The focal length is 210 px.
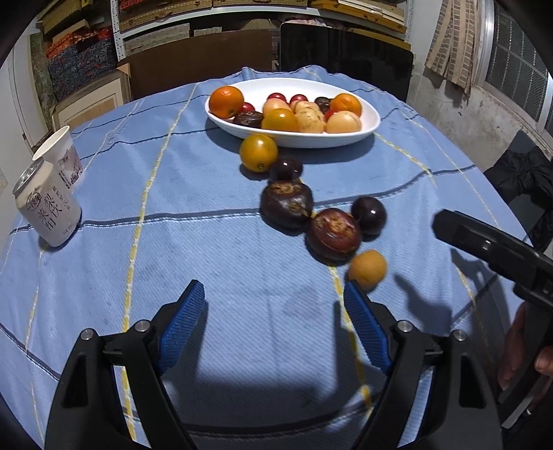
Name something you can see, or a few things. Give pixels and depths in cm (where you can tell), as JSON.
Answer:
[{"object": "apricot", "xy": [367, 268], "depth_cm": 12.7}, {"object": "dish", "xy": [366, 130]}]

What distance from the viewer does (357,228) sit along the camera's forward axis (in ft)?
0.490

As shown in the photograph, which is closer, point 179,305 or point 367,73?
point 179,305

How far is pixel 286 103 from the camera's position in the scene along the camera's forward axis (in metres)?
0.236

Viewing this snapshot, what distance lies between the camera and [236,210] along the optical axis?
0.181 m

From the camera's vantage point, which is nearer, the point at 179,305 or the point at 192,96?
the point at 179,305

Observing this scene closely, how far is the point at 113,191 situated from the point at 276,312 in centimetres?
22.3

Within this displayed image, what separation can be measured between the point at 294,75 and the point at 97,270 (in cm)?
59.0

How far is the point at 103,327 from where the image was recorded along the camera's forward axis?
0.111m

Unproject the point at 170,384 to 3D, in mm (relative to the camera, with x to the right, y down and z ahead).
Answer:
(-65, 99, 97)

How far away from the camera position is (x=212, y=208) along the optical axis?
18.2cm

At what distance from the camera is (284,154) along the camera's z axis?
23.4 centimetres

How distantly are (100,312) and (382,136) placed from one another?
40.7cm

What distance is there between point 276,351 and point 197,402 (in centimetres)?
6.2

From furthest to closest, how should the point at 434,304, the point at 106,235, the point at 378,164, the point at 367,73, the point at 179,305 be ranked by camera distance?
the point at 367,73
the point at 378,164
the point at 106,235
the point at 434,304
the point at 179,305

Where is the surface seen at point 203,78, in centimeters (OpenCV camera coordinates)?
(-39.6, -84.5, 94.0)

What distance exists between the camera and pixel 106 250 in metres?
0.152

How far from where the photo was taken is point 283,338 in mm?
120
